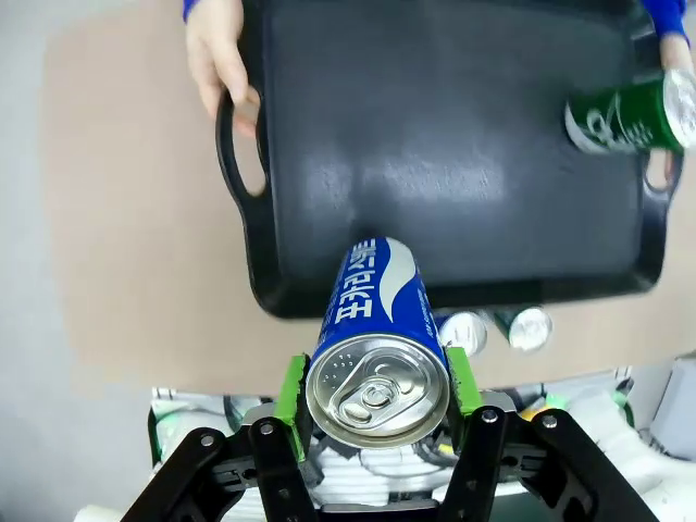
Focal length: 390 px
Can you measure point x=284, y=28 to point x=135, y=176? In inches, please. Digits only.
12.7
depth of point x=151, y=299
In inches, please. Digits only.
21.0
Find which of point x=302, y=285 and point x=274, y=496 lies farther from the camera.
point x=302, y=285
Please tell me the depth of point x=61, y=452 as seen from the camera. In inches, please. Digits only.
69.6
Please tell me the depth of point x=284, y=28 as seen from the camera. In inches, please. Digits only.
11.5
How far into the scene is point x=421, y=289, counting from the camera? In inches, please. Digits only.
7.2
